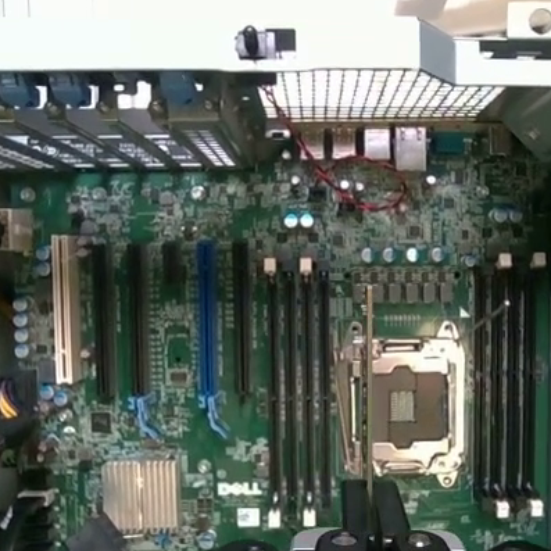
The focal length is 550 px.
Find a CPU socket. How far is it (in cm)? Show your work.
Pixel: (415, 397)
Opposite edges: (401, 339), (401, 473)
Size in the image = 473 - 339 = 134 px
Physical size ≈ 8.2 cm
Depth = focal length * physical size / size in the image = 550 * 8.2 / 134 = 33.7 cm
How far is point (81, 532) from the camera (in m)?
0.275
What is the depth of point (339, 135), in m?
0.311
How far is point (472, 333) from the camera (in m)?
0.334
